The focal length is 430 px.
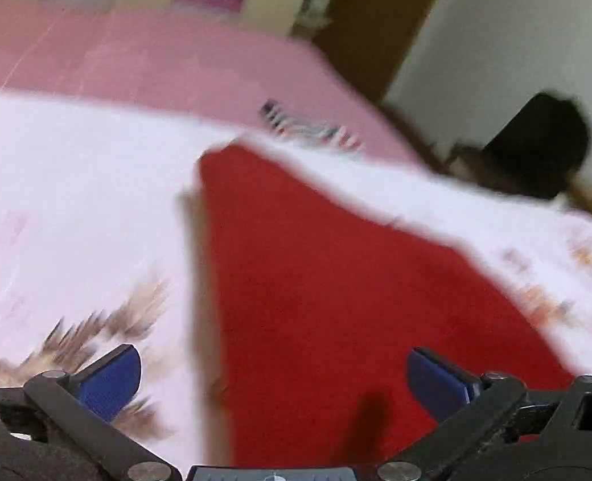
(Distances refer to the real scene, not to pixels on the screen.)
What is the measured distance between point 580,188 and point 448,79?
1.521 meters

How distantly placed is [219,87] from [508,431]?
48.15 inches

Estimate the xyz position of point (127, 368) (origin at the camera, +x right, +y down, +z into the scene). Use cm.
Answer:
(-5.2, 4.0, 12.0)

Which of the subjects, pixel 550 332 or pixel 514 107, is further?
pixel 514 107

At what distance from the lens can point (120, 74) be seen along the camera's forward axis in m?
1.038

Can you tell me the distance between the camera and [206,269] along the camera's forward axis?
25.4 cm

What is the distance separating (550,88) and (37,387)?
9.332 feet

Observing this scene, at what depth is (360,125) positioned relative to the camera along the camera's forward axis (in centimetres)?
134.7

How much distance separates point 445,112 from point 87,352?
3290 mm

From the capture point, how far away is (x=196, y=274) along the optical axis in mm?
249

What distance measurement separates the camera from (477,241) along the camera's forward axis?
1.488 ft

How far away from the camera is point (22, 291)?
7.47 inches

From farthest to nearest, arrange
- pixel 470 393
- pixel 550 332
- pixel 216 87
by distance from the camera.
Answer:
pixel 216 87 → pixel 550 332 → pixel 470 393

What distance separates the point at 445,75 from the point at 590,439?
3.446 metres

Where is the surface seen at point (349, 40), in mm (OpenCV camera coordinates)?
(415, -1493, 2930)

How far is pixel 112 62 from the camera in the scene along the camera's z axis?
109.3 cm

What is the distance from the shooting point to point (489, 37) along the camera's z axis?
2.607m

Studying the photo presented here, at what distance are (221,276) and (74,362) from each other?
0.097 m

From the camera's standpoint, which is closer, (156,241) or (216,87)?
(156,241)

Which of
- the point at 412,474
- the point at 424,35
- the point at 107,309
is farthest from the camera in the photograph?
the point at 424,35

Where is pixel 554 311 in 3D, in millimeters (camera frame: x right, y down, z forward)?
(286, 77, 405)

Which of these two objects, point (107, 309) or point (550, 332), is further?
point (550, 332)

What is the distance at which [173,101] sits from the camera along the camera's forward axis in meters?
0.996
